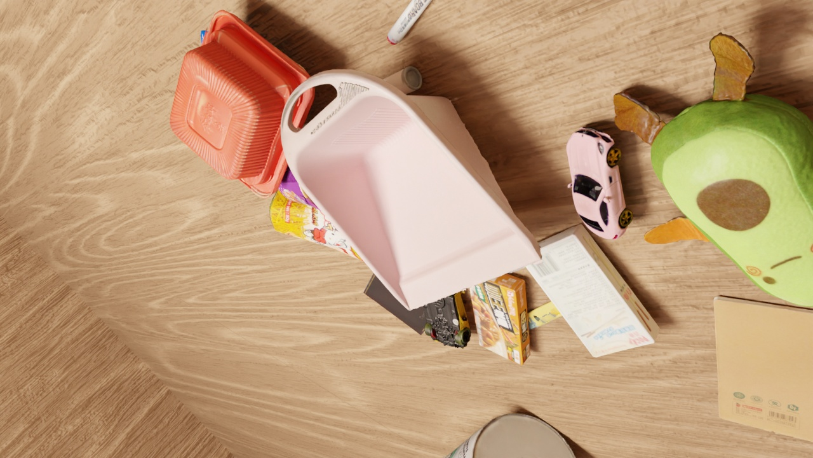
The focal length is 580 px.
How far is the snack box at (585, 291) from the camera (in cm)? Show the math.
Edges: (548, 238), (630, 349)
Real size: about 16.1 cm
Size in the image = sqrt((630 - 548)^2 + (349 - 238)^2) = 138 px
Depth = focal length * real size / size in the image = 580 * 16.1 / 138 = 67.7 cm
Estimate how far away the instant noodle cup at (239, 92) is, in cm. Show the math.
Edges: (177, 83), (287, 165)
Real size: about 16.3 cm
Size in the image = sqrt((287 - 177)^2 + (165 - 83)^2) = 137 px
Depth = focal length * real size / size in the image = 580 * 16.3 / 137 = 69.0 cm
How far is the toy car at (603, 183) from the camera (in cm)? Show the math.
Edges: (587, 127), (607, 239)
Real size: about 11.1 cm
Size in the image = sqrt((607 - 587)^2 + (239 - 127)^2) = 114 px
Depth = focal length * real size / size in the image = 580 * 11.1 / 114 = 56.5 cm
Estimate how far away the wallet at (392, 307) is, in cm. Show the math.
Edges: (368, 282), (426, 324)
Real size: about 11.6 cm
Size in the image = sqrt((426 - 368)^2 + (324 - 282)^2) = 72 px
Depth = focal length * real size / size in the image = 580 * 11.6 / 72 = 93.4 cm
